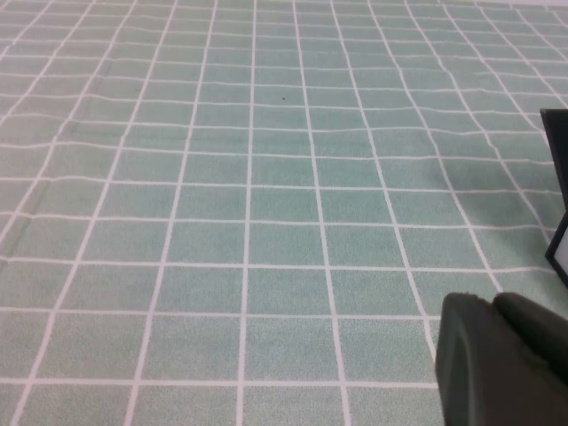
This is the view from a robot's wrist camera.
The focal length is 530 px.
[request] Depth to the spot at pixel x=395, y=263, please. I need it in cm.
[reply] about 31.9 cm
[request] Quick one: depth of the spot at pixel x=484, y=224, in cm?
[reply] about 35.0 cm
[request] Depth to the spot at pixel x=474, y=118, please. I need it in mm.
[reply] about 458 mm
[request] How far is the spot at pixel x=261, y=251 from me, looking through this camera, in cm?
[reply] about 32.2 cm
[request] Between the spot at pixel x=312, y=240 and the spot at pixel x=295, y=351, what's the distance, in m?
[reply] about 0.083 m
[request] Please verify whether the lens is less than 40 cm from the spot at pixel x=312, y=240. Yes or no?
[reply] yes
